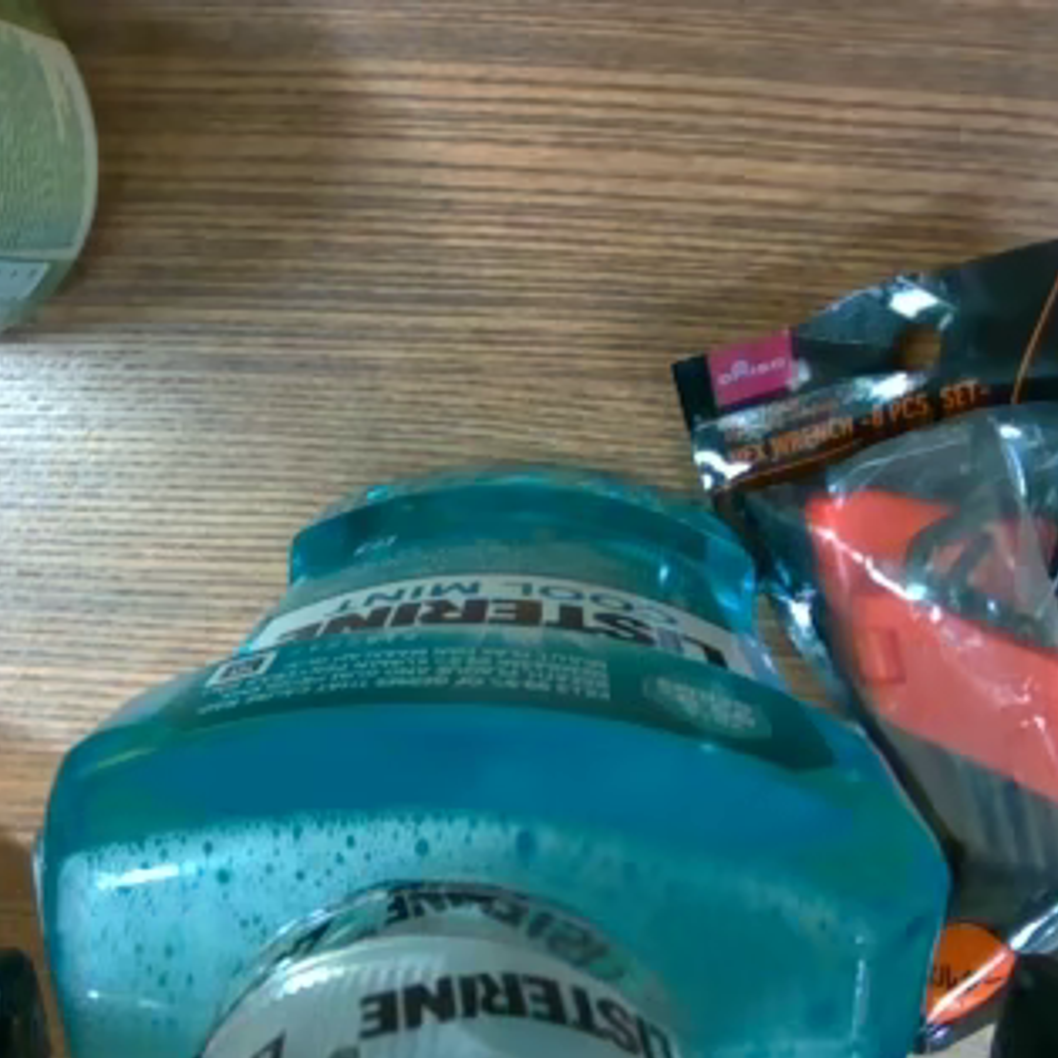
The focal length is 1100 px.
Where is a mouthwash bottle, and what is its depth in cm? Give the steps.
Pixel: (503, 726)
Edges: (40, 866), (907, 804)
Apparent span = √((907 − 40)² + (866 − 804)²) = 869 px
Actual span ≈ 6.9 cm
Distance = focal length × actual span ÷ apparent span = 1100 × 6.9 ÷ 869 = 8.7 cm
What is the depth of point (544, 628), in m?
0.11
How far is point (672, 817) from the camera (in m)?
0.08
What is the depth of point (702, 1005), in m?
0.08
